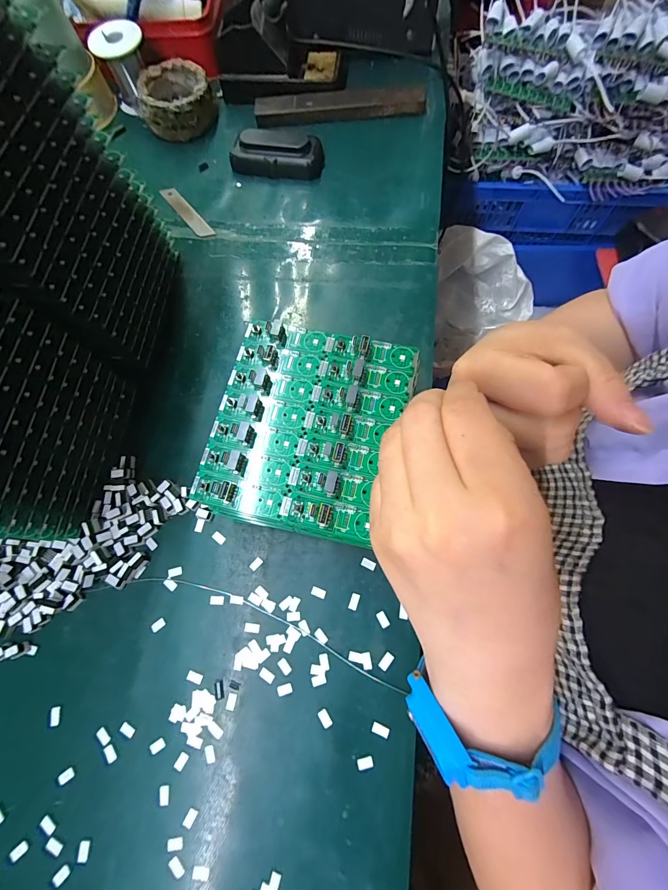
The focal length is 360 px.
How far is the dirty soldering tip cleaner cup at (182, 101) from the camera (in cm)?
44.7
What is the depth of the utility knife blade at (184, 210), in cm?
42.2
